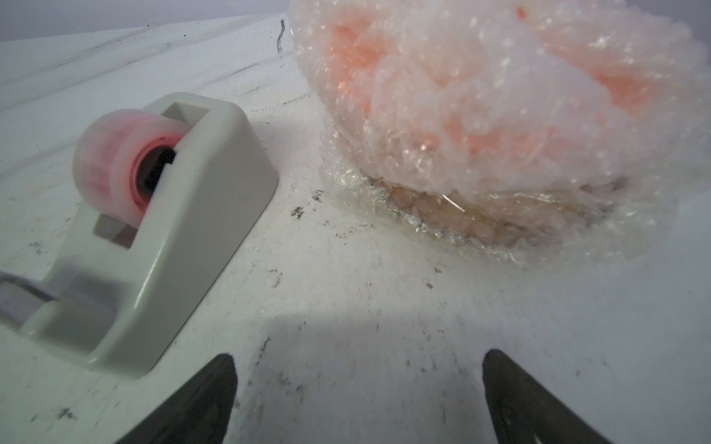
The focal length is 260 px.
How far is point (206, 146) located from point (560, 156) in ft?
0.444

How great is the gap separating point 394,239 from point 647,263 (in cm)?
12.4

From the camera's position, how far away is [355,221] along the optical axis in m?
0.147

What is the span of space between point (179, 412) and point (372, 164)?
0.095m

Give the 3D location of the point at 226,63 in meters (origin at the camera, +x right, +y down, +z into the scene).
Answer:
(-0.126, -0.146, 0.253)

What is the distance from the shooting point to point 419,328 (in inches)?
4.58

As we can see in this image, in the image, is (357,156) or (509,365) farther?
(357,156)

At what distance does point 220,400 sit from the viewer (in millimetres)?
88

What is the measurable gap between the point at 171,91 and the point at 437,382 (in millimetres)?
288

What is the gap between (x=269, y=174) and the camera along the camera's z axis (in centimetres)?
15.3

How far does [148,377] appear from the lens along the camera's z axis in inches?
4.34

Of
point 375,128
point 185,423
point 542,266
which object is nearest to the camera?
point 185,423

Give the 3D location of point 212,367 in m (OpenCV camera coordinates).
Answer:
(-0.048, 0.045, 0.086)

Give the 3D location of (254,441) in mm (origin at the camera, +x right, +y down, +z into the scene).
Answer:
(-38, 77, 98)

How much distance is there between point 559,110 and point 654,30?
0.055 metres

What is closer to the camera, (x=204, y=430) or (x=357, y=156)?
(x=204, y=430)

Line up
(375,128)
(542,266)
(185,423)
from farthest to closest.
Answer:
1. (542,266)
2. (375,128)
3. (185,423)

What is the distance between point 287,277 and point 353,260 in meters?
0.034

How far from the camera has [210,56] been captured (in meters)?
0.262

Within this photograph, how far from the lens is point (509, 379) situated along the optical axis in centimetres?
8.0

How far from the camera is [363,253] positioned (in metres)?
0.137

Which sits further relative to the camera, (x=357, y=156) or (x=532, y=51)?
(x=357, y=156)

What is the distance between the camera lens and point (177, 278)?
0.112 m
